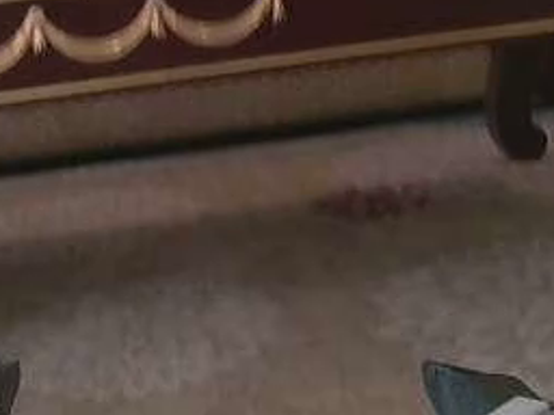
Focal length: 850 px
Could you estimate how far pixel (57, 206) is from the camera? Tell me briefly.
Pixel (57, 206) sits 161.4 cm from the camera.
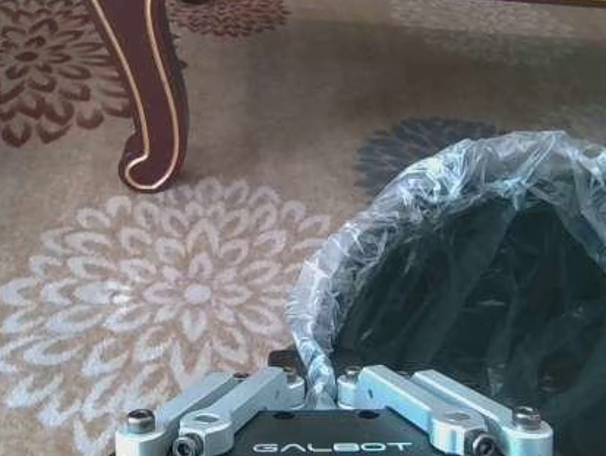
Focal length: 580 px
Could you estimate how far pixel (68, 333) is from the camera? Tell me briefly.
Pixel (68, 333) sits 62.5 cm from the camera.
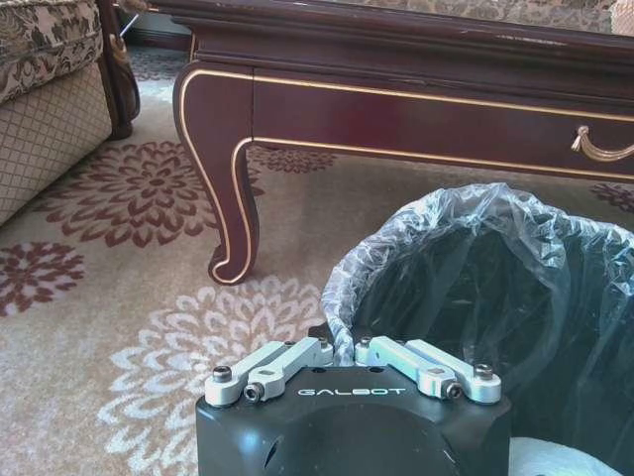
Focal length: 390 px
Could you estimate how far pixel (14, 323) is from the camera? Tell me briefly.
Pixel (14, 323) sits 66.2 cm from the camera.
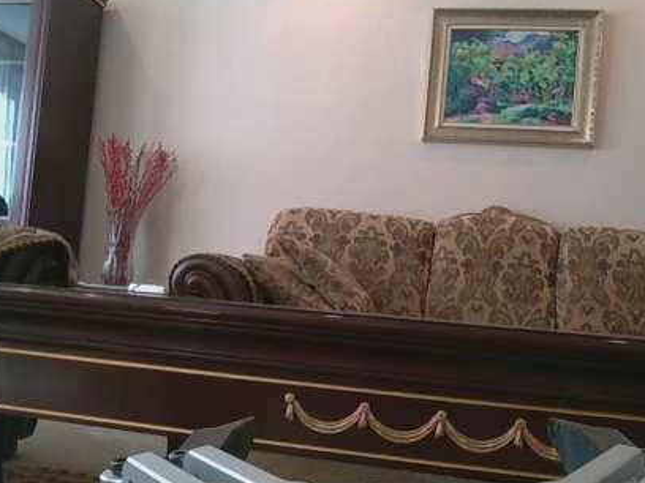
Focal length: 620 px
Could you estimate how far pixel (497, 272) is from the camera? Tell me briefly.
Pixel (497, 272) sits 254.1 cm from the camera.
